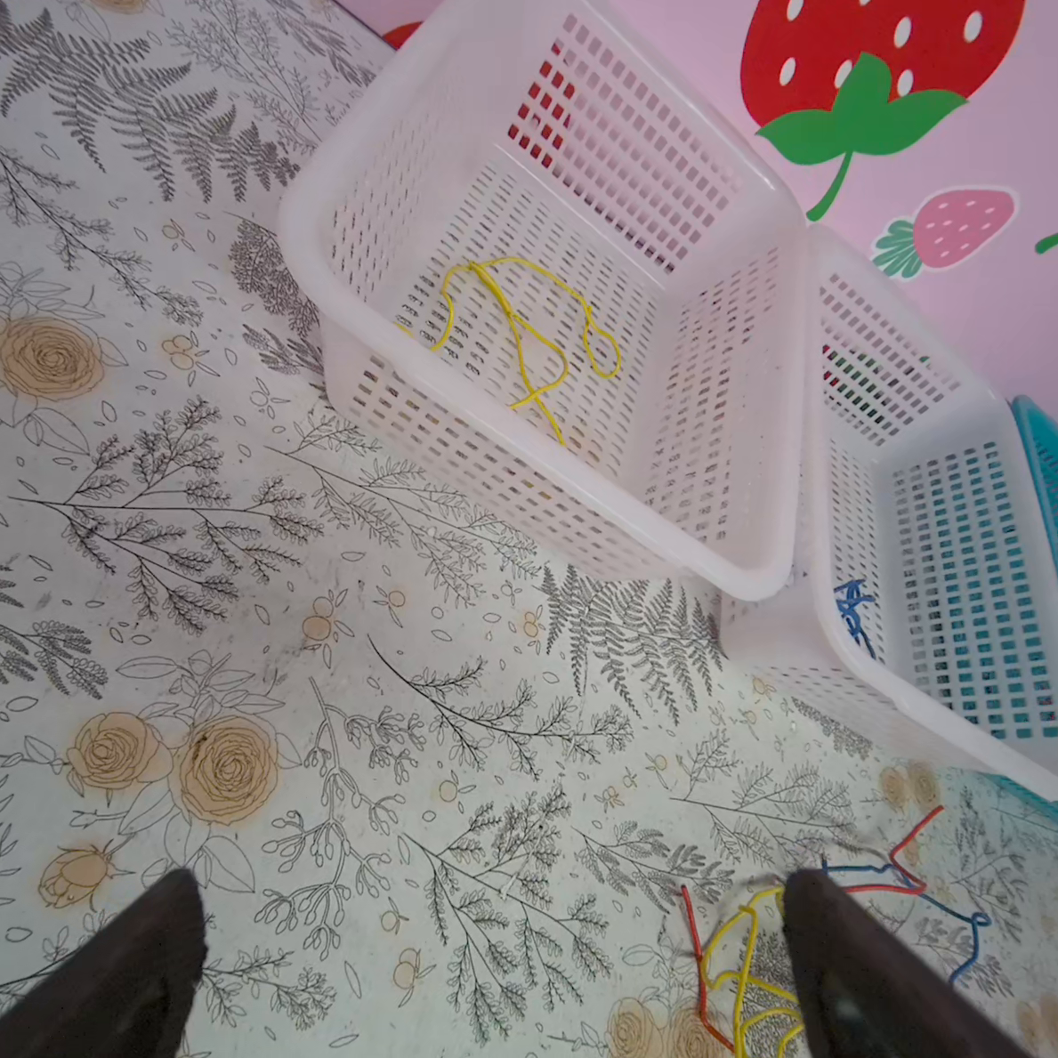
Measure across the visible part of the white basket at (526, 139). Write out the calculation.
Actual size ~ 26.9 cm
Opposite edges: (341, 122), (801, 428)
Size in pixels = sqrt((801 - 341)**2 + (428 - 122)**2) = 552 px
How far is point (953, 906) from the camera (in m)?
0.432
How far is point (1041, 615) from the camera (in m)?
0.431
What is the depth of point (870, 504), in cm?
55.5
